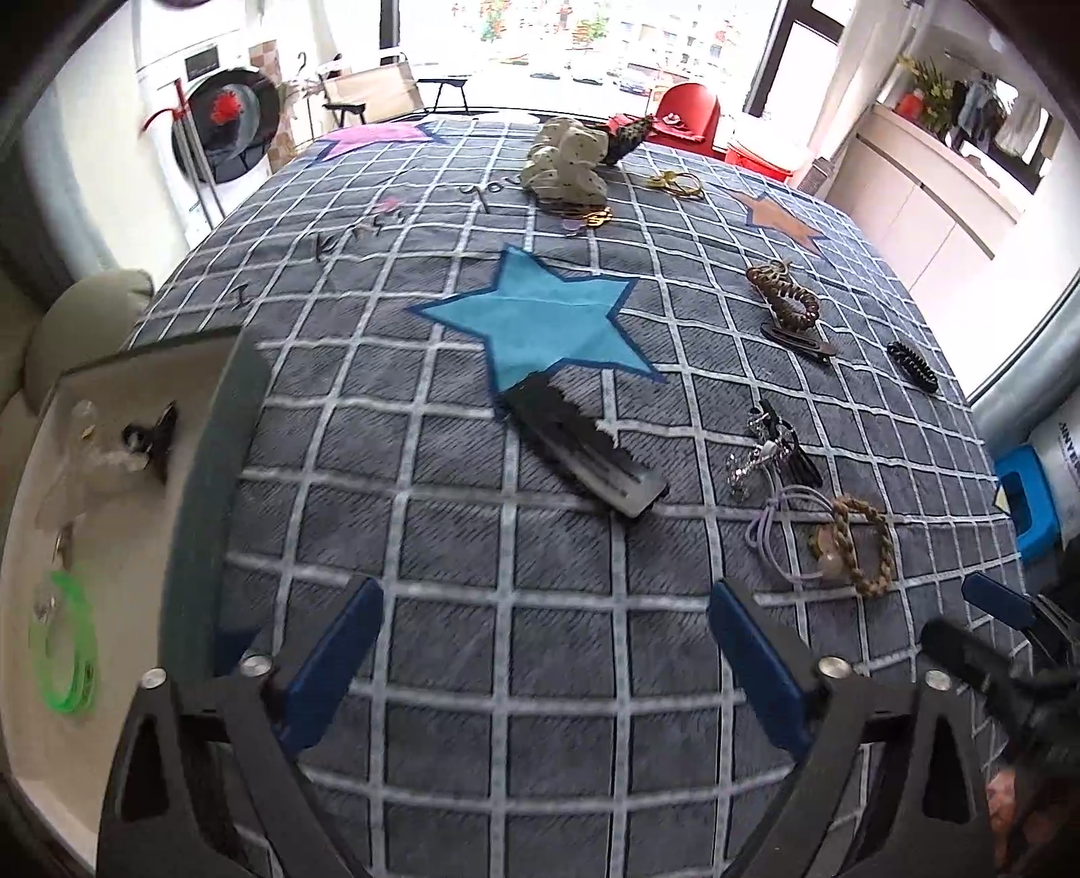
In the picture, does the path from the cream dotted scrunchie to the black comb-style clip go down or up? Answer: down
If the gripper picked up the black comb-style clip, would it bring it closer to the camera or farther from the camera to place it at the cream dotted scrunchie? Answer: farther
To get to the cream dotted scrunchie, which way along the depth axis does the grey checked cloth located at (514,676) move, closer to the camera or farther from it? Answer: farther
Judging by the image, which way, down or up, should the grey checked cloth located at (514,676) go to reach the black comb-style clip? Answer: up
